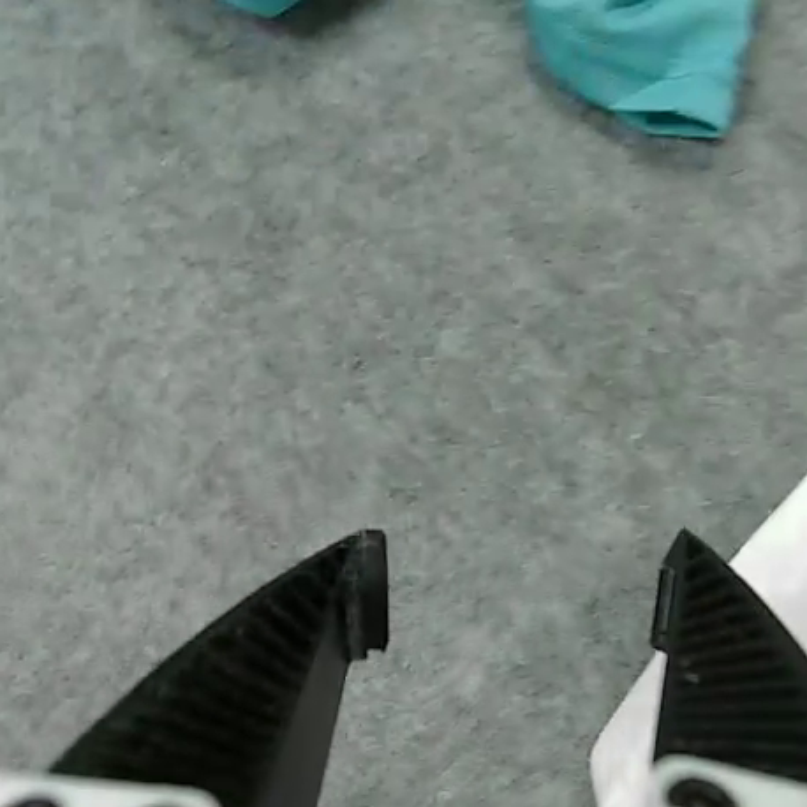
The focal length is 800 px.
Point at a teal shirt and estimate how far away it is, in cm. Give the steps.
Pixel: (651, 60)
Edges: (545, 69), (740, 69)
Size in the image = 740 − 545 = 195 px
Actual size ≈ 5.3 cm
Distance from the camera = focal length × actual size / size in the image = 800 × 5.3 / 195 = 21.7 cm
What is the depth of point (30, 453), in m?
0.241
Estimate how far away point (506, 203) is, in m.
0.236
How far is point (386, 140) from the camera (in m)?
0.240
